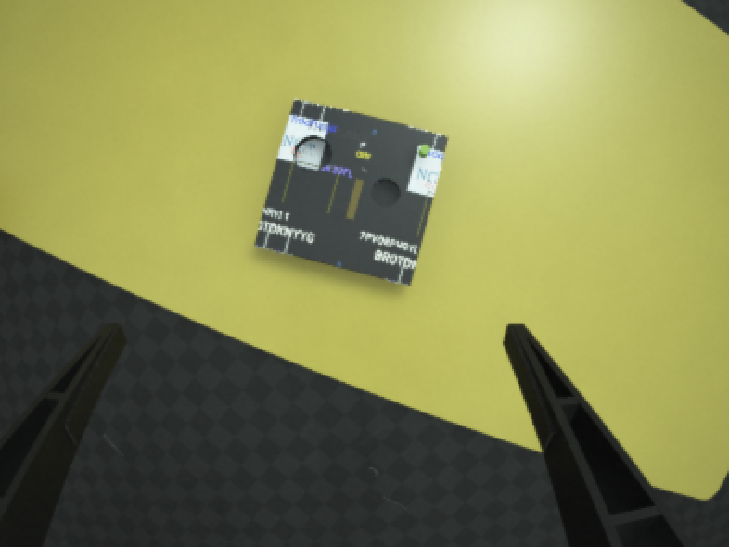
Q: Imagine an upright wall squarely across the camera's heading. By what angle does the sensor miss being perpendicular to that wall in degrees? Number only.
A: 2
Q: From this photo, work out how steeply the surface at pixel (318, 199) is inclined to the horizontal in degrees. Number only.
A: 0
